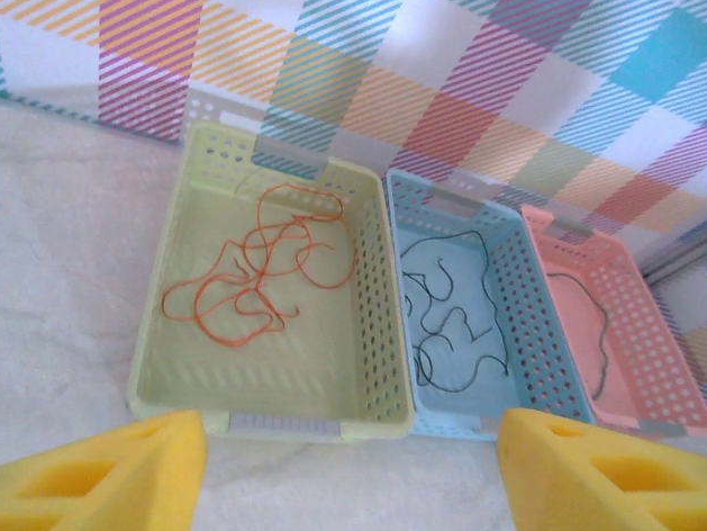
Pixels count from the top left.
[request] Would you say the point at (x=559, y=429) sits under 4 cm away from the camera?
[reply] no
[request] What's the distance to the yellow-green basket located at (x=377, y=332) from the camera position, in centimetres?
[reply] The camera is separated from the yellow-green basket located at (x=377, y=332) by 42.3 cm.
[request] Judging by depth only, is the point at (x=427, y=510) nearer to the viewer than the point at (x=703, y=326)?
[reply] yes
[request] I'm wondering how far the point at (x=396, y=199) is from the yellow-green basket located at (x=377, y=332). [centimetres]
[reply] Straight-line distance, the yellow-green basket located at (x=377, y=332) to the point at (x=396, y=199): 19.4 cm.
